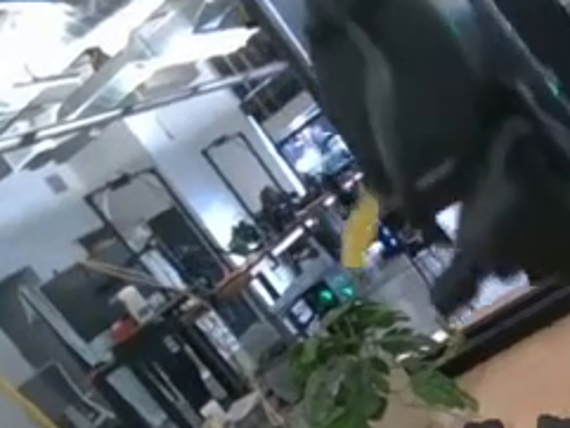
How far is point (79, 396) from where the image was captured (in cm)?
433.2

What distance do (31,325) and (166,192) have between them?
1.024 m

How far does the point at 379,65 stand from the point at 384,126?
0.023 meters

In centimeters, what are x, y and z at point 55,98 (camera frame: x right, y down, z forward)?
(-121.1, -61.4, 461.4)

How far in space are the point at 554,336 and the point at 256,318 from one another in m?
3.527

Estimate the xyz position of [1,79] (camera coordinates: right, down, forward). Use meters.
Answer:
(-1.416, -0.672, 4.407)

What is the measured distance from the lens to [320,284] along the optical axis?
4103 millimetres

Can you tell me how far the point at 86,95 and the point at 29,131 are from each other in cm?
35.5

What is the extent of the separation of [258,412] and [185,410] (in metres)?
0.381

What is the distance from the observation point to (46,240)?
4.579 m

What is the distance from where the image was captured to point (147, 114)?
4.642 m

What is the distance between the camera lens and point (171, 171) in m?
4.624

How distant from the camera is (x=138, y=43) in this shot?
15.237ft

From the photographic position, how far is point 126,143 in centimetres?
463.0

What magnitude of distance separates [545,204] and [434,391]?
0.348 m

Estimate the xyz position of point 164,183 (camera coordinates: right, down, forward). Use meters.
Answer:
(-0.651, -0.160, 4.613)

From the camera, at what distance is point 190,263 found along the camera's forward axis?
446.7cm

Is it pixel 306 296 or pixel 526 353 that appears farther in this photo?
pixel 306 296

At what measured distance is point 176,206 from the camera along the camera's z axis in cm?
460.0
